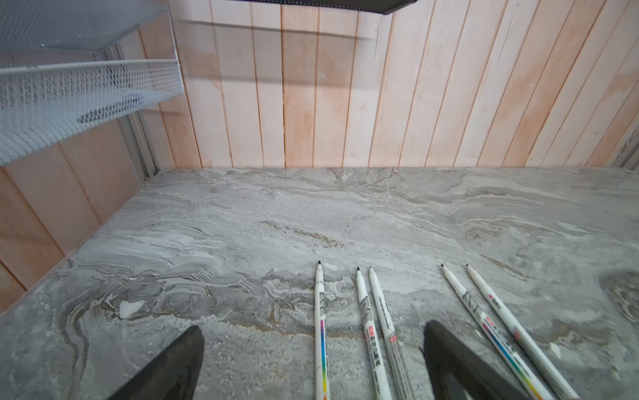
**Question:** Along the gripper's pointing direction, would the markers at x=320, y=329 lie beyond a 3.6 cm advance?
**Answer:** Yes

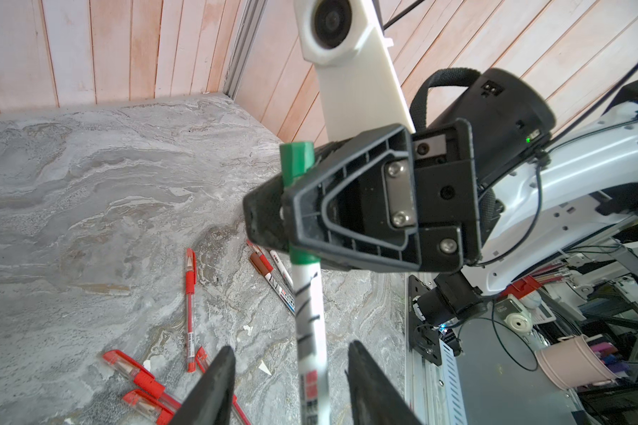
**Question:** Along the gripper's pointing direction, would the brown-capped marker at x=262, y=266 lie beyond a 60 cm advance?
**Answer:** No

